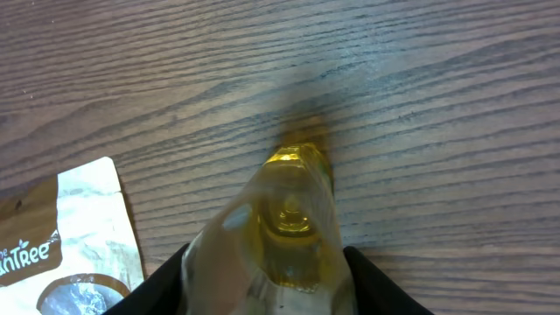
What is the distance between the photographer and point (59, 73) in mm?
200

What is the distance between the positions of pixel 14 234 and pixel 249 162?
0.574ft

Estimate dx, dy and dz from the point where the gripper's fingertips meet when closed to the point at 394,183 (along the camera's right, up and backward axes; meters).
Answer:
(0.072, 0.018, -0.079)

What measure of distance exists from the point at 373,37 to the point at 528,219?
0.140 meters

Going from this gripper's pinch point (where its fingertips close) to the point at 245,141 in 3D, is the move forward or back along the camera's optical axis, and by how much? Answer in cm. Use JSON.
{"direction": "forward", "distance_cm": 9.0}

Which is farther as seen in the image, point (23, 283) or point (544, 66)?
point (23, 283)

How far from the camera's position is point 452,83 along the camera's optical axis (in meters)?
0.159

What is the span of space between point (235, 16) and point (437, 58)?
120 millimetres

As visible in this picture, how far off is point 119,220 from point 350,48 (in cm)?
19.4

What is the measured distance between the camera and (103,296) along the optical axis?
7.60 inches

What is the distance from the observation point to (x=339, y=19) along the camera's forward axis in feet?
0.537

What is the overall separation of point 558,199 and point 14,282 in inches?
13.80

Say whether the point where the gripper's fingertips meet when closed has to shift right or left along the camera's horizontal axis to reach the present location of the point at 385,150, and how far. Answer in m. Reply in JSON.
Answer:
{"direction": "right", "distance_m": 0.066}

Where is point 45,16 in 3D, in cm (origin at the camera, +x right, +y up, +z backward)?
(-15.9, 9.6, -19.4)

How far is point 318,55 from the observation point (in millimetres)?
169

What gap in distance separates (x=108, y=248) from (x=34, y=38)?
157mm

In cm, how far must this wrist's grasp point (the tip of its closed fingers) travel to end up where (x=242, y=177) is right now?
10.0

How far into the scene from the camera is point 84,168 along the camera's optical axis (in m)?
0.207

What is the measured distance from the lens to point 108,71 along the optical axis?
0.193 meters

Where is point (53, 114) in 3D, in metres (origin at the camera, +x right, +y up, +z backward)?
(-0.164, 0.031, -0.206)

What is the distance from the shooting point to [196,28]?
178 millimetres

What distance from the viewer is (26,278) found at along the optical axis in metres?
0.194

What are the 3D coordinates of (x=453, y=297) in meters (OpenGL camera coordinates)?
(0.113, -0.091, -0.180)

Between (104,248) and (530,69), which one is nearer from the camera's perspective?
(530,69)

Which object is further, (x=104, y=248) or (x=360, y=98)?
(x=104, y=248)
